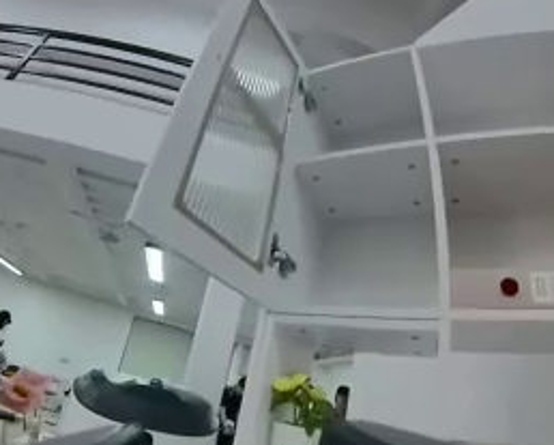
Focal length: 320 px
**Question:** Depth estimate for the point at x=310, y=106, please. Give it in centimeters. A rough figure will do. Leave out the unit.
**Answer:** 82

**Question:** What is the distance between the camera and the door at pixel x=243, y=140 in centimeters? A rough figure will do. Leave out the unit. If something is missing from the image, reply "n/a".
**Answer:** 53

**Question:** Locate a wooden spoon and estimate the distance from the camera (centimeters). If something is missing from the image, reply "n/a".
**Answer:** n/a

